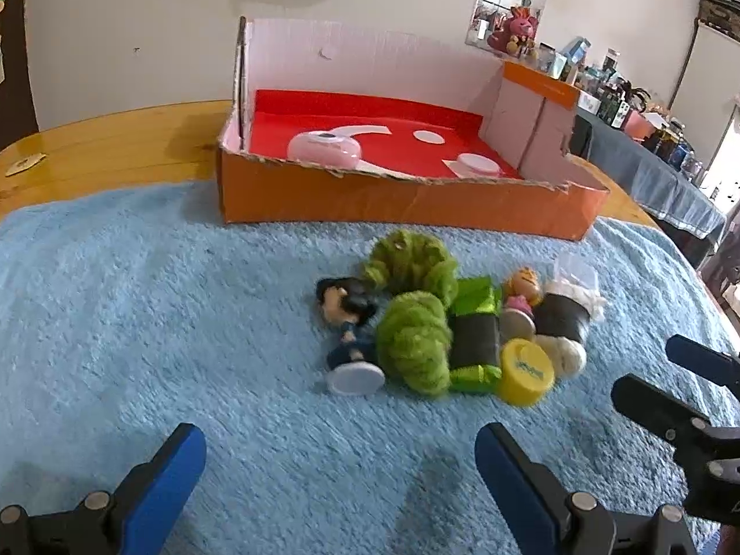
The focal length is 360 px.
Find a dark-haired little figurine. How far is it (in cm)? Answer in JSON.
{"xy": [346, 306], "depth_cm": 14.6}
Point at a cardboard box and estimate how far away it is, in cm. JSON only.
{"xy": [527, 110], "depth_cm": 27.9}
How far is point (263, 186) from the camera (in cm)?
17.4
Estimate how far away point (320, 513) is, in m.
0.107
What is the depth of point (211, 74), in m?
1.004
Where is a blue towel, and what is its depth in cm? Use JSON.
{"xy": [340, 539], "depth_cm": 10.2}
